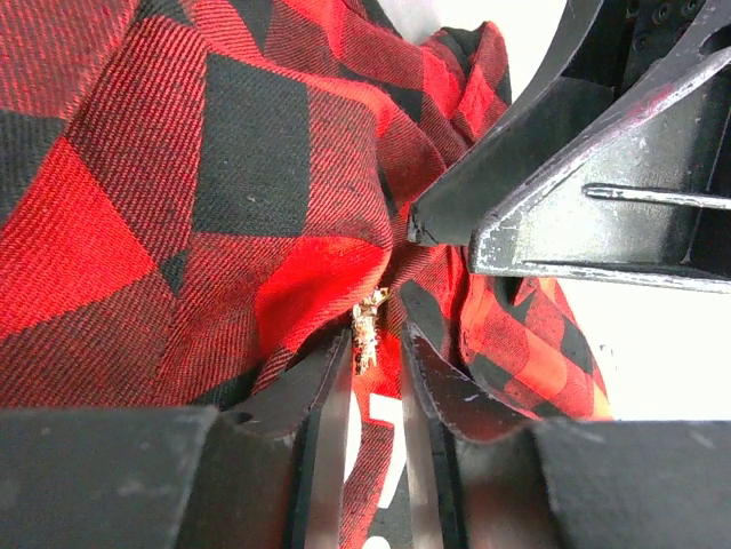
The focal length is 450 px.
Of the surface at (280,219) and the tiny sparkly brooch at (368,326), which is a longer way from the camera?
The tiny sparkly brooch at (368,326)
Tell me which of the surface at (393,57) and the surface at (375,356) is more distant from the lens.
The surface at (393,57)
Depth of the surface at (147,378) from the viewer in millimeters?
84 millimetres
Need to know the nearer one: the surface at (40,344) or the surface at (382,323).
The surface at (40,344)
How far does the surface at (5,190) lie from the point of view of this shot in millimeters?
58 millimetres
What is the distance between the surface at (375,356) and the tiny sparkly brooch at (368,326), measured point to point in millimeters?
12 millimetres
